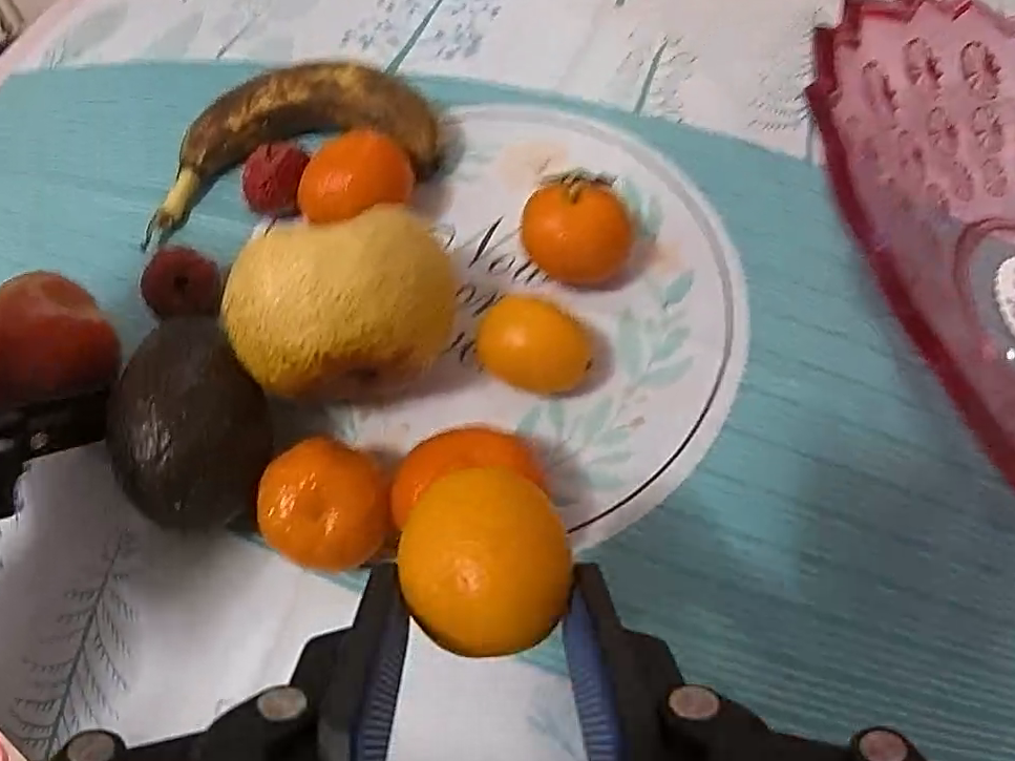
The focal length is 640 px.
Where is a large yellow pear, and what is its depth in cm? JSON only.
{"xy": [338, 310], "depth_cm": 16.9}
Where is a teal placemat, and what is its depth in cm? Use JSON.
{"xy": [846, 570], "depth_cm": 17.9}
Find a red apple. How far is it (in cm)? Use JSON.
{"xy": [41, 338], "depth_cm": 17.7}
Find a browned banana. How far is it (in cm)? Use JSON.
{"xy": [315, 96], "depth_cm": 25.7}
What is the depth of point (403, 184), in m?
0.23
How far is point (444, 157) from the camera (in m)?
0.26
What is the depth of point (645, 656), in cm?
8.5
